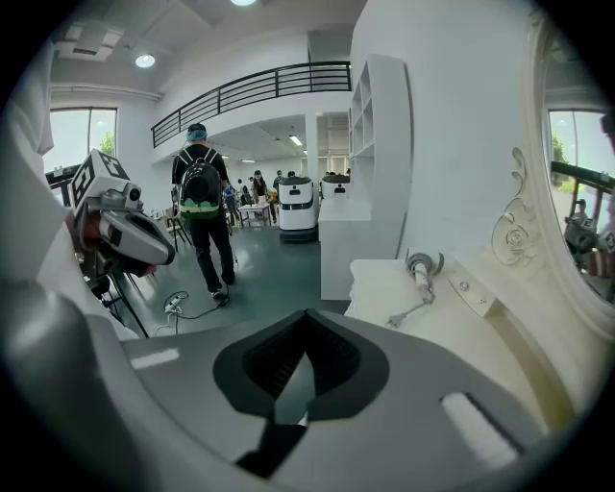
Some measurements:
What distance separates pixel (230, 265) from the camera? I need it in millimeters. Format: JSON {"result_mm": 1529}
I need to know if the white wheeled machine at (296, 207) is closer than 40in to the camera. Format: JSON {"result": false}
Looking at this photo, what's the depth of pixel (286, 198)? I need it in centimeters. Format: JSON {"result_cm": 224.0}
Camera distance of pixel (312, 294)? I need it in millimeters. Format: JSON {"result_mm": 1416}
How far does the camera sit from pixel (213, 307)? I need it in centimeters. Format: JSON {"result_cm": 124.8}
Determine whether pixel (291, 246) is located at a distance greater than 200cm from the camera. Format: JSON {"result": true}
